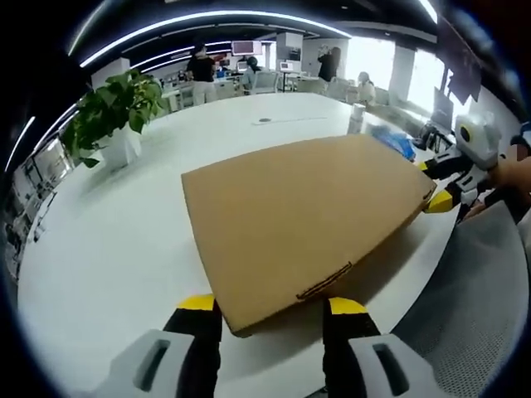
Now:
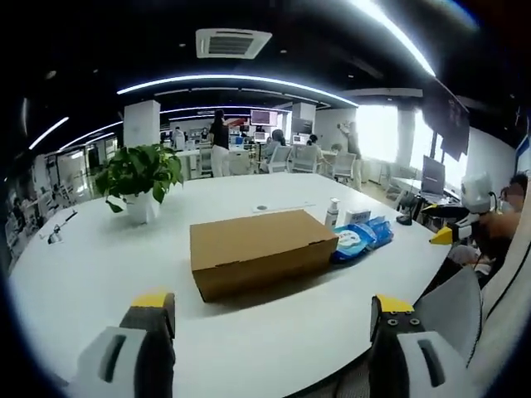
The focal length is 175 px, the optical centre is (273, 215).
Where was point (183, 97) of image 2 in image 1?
[154, 46]
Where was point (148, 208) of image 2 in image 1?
[127, 146]
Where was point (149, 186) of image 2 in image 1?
[125, 120]
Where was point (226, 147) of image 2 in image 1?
[209, 79]
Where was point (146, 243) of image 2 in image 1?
[128, 186]
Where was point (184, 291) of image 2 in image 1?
[184, 232]
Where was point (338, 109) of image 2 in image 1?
[328, 39]
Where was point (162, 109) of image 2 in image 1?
[131, 63]
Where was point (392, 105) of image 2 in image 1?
[390, 40]
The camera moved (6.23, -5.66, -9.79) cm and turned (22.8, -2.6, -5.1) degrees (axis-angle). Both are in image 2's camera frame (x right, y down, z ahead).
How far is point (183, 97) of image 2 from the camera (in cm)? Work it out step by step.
In image 1: (154, 46)
Lens distortion: too large to triangulate
Depth by eye ≈ 423.3 cm
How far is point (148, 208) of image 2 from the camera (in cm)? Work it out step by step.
In image 1: (127, 146)
Lens distortion: too large to triangulate
Depth by eye ≈ 51.7 cm
